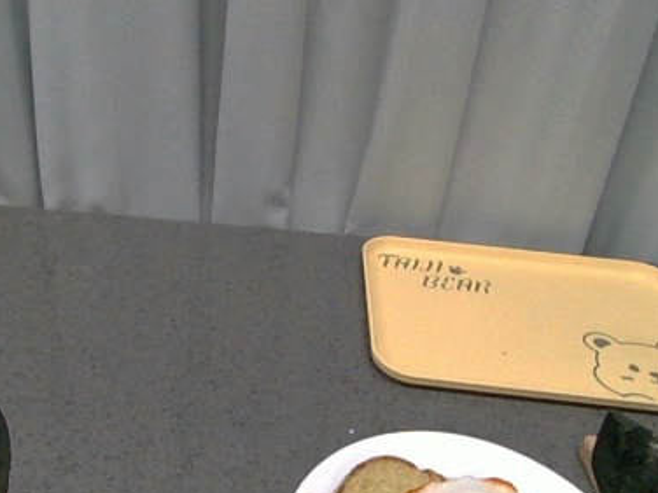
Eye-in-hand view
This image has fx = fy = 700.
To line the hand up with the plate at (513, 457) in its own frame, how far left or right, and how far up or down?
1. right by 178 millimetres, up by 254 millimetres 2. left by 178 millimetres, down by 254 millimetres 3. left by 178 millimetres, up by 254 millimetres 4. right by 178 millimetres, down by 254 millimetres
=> 4
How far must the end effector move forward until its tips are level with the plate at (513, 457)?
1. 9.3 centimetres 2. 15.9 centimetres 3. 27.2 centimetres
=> 3
